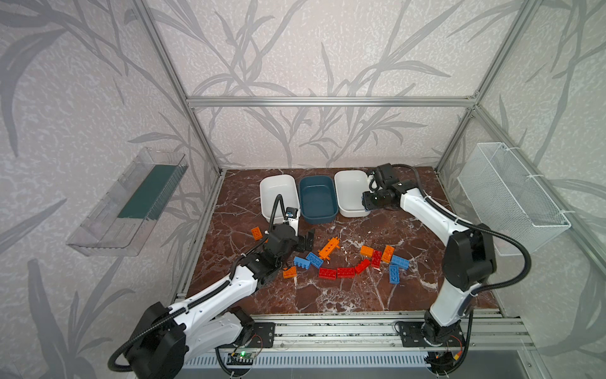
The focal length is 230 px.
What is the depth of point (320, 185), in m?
1.15
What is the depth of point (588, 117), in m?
0.59
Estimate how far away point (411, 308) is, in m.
0.81
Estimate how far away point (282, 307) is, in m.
0.81
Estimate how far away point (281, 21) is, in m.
0.77
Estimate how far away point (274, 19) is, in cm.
76.2
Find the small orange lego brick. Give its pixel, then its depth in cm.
(255, 231), 97.4 cm
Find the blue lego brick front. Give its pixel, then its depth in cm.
(394, 273), 86.3 cm
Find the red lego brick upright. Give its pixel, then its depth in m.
(377, 255), 0.913 m
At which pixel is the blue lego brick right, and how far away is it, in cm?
(397, 261), 89.0 cm
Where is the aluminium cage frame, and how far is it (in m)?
(545, 181), 0.685 m
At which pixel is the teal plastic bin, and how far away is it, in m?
(319, 201), 1.087 m
